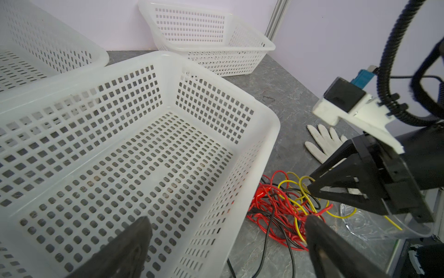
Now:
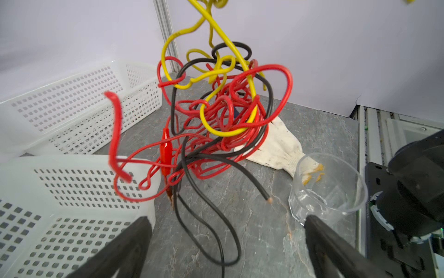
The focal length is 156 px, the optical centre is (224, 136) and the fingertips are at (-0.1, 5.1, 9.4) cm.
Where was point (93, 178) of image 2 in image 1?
[220, 100]
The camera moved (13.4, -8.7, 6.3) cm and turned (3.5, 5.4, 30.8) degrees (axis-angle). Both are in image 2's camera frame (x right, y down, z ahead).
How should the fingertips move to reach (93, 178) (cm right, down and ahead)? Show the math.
In image 1: (220, 100)
Lens distortion: small
Corrected for the turn = (220, 100) rotated by (-3.5, -5.4, -30.8) degrees = (191, 120)
Disparity in x = 191 - 93 = 98 px
Pixels from centre = 191 - 224 = -33 px
Depth = (focal length * move right - pixels from centre * move ahead) / disparity = (156 * 13.4 - (-33) * 6.3) / 98 = (2090.4 - (-207.9)) / 98 = 2298.3 / 98 = 23.5 cm
Right of the camera ~ -19.8 cm
Down from the camera ~ 5.9 cm
From the fingertips = (right, down, depth) - fingertips = (-19.8, 5.9, 23.5) - (-0.1, 5.1, 9.4) = (-19.7, 0.8, 14.1) cm
Would the fingertips close on that exact spot? no
